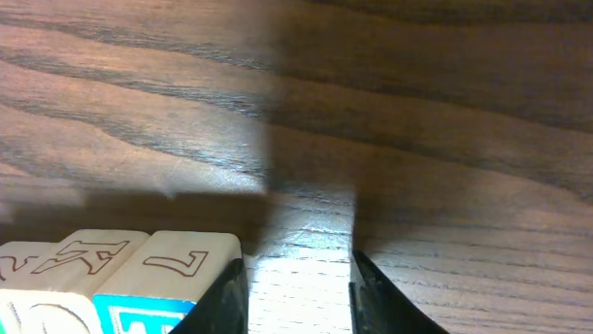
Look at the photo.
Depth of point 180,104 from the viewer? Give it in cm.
9.0 cm
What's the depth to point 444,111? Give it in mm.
83 mm
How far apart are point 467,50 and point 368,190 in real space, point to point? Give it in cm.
4.4 cm
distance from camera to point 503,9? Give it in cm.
7.4 cm
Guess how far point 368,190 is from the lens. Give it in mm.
92 mm
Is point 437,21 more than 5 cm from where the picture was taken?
yes
